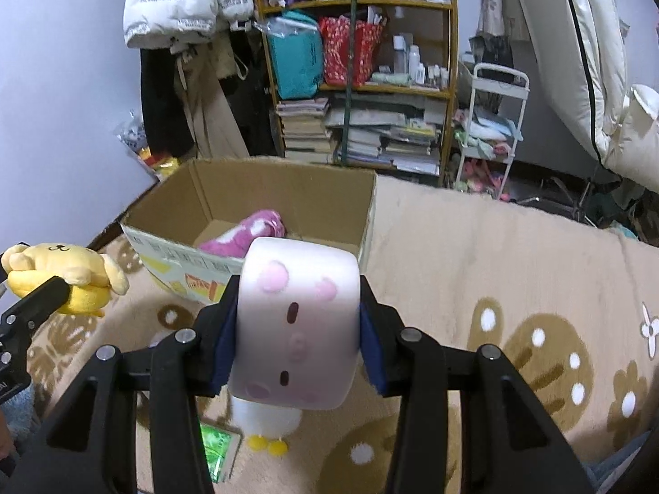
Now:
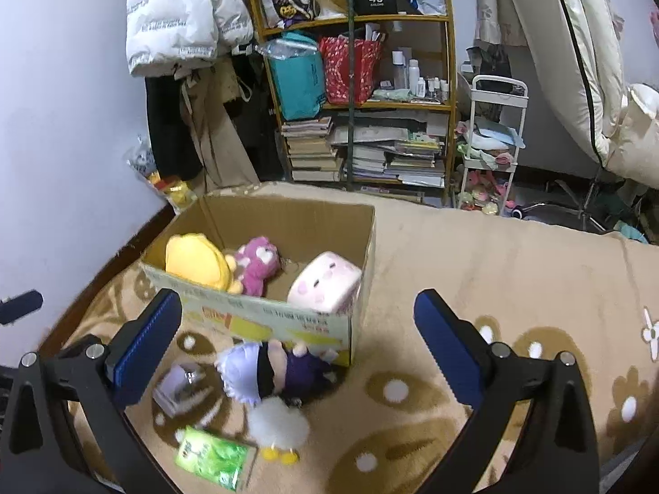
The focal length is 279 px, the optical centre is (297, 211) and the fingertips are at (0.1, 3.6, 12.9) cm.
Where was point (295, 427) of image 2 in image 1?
[284, 414]
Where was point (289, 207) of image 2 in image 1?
[285, 171]
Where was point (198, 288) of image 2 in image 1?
[181, 250]
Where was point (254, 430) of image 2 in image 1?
[238, 415]
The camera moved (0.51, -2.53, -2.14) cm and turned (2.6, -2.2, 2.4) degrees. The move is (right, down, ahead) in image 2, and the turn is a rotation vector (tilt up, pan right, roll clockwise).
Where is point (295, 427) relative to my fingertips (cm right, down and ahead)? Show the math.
Same point in image 1: (284, 414)
Lens distortion: too large to triangulate
Depth ~ 18.8 cm
Right of the camera ~ -0.2 cm
Down from the camera ~ 18.9 cm
From the fingertips = (right, down, depth) - fingertips = (-0.2, 18.9, 18.8) - (0.1, 3.6, 12.9) = (-0.3, 15.3, 5.9) cm
Would the fingertips close on that exact spot? no
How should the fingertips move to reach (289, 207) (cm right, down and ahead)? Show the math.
Same point in image 1: (285, 171)
Lens distortion: small
With the camera's turn undone = (285, 171) rotated by (-2.6, 2.2, -2.4) degrees = (294, 184)
Parallax in y = 184 - 207 = -23 px
Pixels from centre = 184 - 211 = -27 px
Depth = (focal length * move down - pixels from centre * move ahead) / parallax = (279 * (-2.53) - (-27) * (-2.14)) / (-23) = (-705.87 - 57.78) / (-23) = -763.65 / (-23) = 33.2 cm
Right of the camera = (x - centre x) * depth / focal length = (289 - 297) * 33.2 / 279 = -1.0 cm
Down from the camera = (y - centre y) * depth / focal length = (207 - 211) * 33.2 / 279 = -0.5 cm
From the fingertips = (right, down, depth) - fingertips = (-1.0, -0.5, 33.2) - (0.1, 3.6, 12.9) = (-1.1, -4.1, 20.3) cm
Would the fingertips close on that exact spot? no
